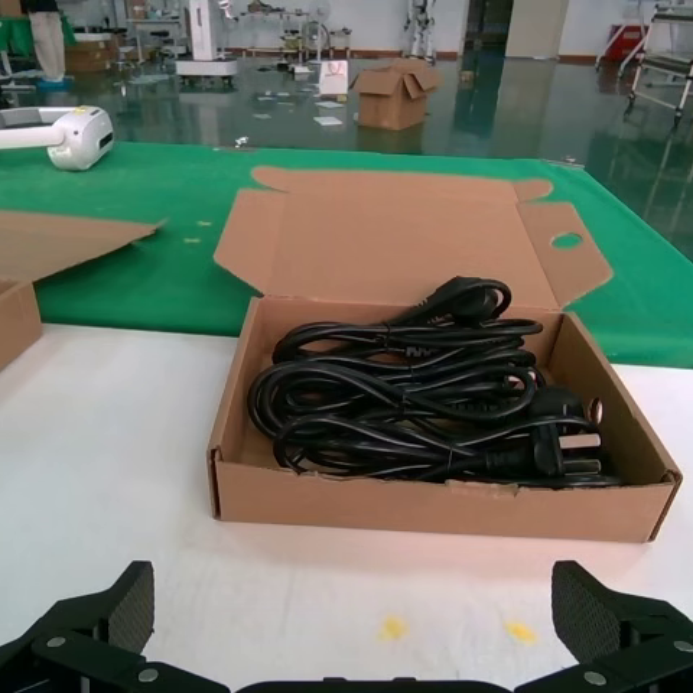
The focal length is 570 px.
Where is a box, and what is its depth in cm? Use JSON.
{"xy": [393, 93], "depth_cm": 370.7}
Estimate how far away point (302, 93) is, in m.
5.114
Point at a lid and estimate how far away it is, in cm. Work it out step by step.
Location: (367, 237)
Opposite edges: (224, 229), (599, 248)
Size in the image = √((599 − 224)² + (248 − 229)²) = 375 px
True size ≈ 32.2 cm
Distance = focal length × true size / size in the image = 570 × 32.2 / 375 = 48.9 cm
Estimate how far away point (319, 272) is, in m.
0.469
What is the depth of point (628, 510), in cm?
29.3
